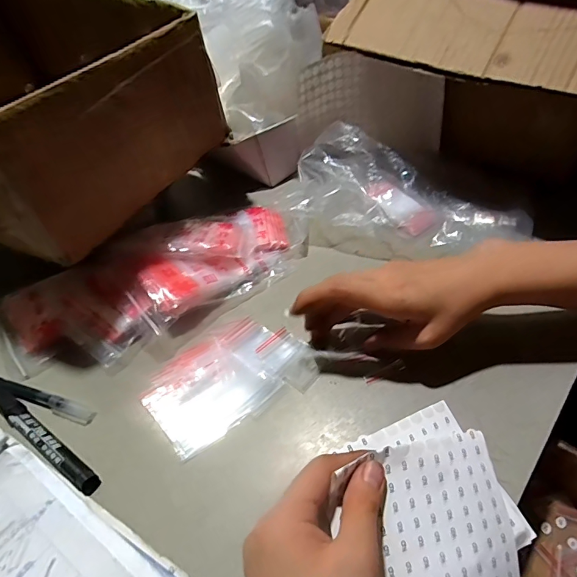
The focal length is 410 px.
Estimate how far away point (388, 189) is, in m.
0.436
